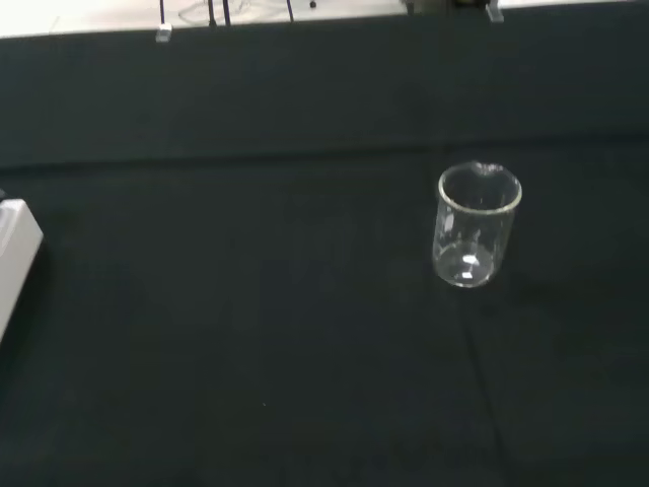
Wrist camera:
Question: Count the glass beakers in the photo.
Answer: One

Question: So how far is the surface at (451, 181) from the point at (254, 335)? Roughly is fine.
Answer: Approximately 218mm.

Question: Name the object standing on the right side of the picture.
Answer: A clear glass beaker

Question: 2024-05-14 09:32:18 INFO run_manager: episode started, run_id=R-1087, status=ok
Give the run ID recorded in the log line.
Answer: R-1087

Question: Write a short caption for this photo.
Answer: Glass beaker on a black surface

